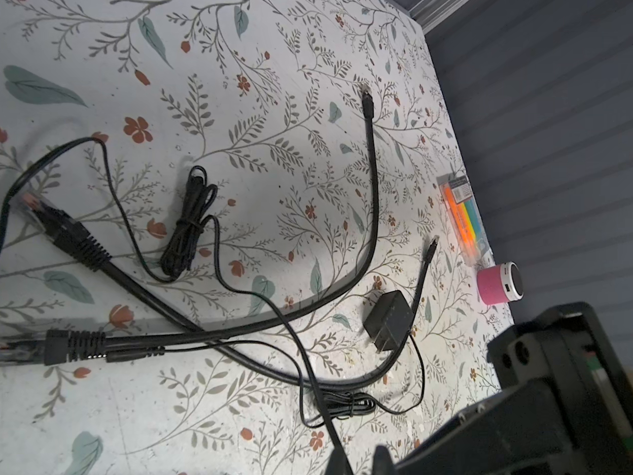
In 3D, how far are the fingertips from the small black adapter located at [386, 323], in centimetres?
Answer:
23.5 centimetres
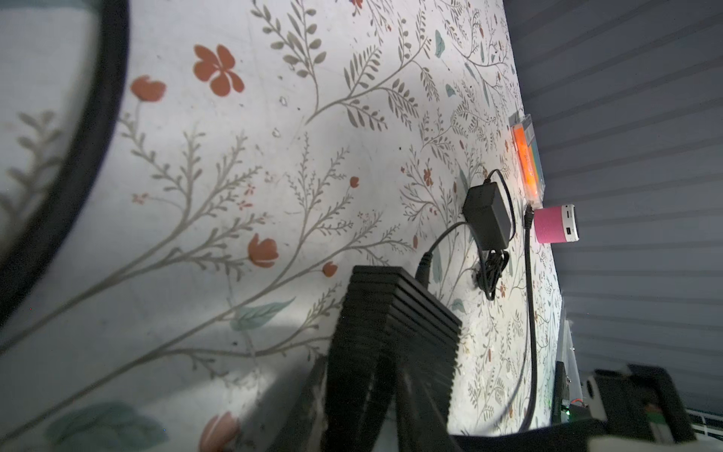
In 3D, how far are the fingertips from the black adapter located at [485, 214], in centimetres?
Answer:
17.7 centimetres
